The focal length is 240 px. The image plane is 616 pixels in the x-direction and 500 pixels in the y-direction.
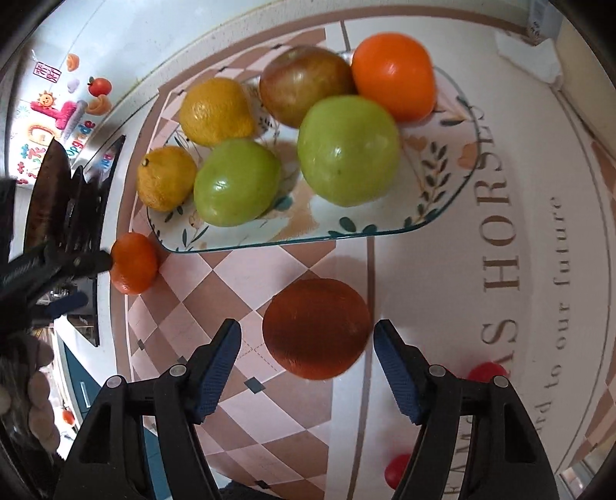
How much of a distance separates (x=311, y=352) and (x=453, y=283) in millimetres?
92

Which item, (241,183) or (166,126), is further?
(166,126)

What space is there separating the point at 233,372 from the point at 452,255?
17.6cm

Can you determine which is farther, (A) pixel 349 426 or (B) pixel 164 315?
(B) pixel 164 315

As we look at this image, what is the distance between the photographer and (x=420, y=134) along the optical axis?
0.126m

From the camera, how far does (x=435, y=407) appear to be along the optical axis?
50 mm

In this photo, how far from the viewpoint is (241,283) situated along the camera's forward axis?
0.171m

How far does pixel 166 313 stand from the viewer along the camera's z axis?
0.659 ft

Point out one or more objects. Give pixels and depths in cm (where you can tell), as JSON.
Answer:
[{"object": "fridge magnets", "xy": [58, 112]}, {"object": "mat", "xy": [501, 215], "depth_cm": 11.2}]

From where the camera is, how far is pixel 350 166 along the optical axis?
0.100 m

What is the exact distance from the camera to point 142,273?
18.4cm

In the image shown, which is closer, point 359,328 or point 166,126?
point 359,328

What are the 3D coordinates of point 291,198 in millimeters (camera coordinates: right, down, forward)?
(-10, -42, 154)

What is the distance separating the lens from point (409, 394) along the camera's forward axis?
6.3cm

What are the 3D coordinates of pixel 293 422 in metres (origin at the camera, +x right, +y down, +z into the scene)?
(-0.009, 0.118, 0.146)

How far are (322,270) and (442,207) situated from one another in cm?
8.2

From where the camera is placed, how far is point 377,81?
9.2cm

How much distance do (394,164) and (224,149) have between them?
0.306 ft
